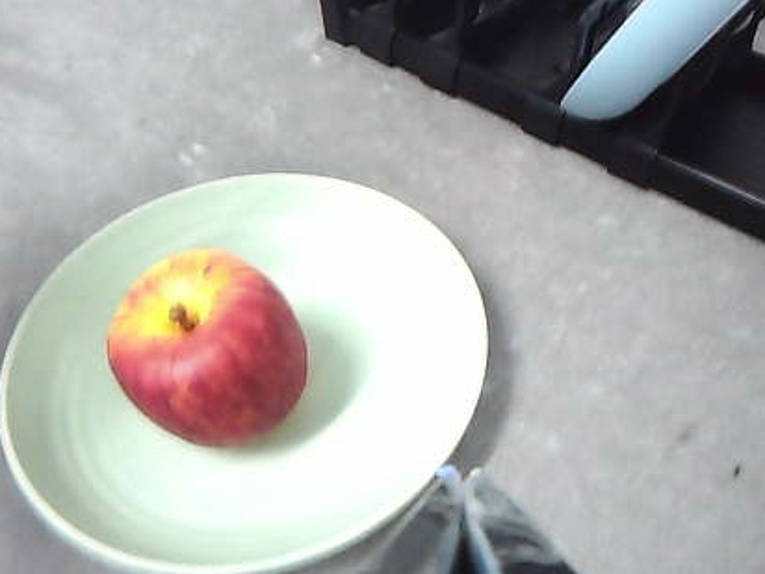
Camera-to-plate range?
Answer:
About 389 mm.
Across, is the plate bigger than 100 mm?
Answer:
Yes.
